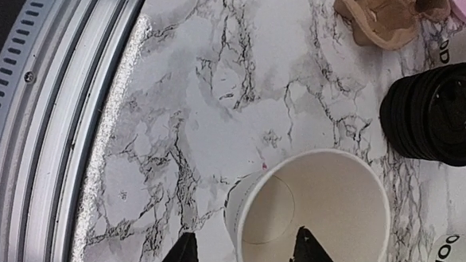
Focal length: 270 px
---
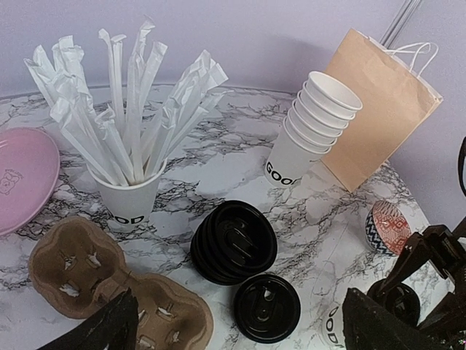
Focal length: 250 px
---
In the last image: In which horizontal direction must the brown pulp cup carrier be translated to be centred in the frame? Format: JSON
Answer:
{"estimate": "right"}
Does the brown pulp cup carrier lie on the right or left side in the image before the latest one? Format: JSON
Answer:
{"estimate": "right"}
